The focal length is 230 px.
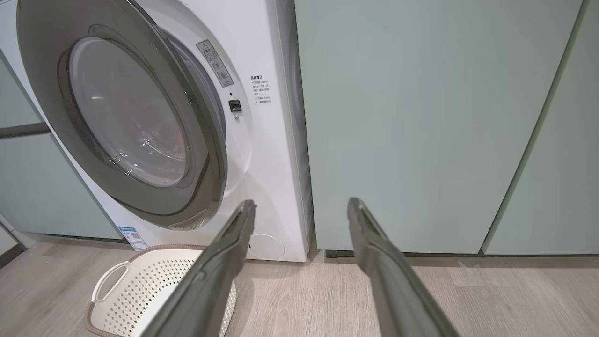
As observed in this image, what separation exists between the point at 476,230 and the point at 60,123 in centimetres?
97.7

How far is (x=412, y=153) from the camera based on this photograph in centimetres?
44.2

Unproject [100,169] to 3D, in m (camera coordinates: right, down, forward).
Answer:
(-0.478, -0.003, 0.535)

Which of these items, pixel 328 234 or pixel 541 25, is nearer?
pixel 541 25

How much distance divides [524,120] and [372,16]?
1.067 feet

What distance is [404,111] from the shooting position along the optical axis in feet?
1.319

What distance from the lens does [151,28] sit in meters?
0.292

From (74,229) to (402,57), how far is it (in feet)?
3.610

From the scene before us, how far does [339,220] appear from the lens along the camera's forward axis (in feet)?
1.827

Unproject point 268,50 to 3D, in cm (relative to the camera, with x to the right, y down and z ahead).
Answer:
(-4.9, -19.5, 36.8)

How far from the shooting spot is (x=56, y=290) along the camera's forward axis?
70.9 centimetres

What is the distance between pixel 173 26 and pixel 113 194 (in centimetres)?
43.3

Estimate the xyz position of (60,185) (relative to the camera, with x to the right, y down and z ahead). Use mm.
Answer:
(-704, 43, 642)

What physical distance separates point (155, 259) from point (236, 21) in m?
0.614

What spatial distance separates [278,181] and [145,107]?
334 millimetres

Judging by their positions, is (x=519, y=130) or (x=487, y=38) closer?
(x=487, y=38)

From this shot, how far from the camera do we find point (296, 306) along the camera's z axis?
0.578 meters

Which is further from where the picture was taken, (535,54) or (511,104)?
(511,104)

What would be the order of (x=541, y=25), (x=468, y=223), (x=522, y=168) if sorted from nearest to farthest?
(x=541, y=25) → (x=522, y=168) → (x=468, y=223)

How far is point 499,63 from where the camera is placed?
34.6 centimetres

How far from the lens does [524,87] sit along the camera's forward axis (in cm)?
35.9

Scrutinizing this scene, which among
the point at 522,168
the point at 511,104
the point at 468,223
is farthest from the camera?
the point at 468,223

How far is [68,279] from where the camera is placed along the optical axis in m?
0.746
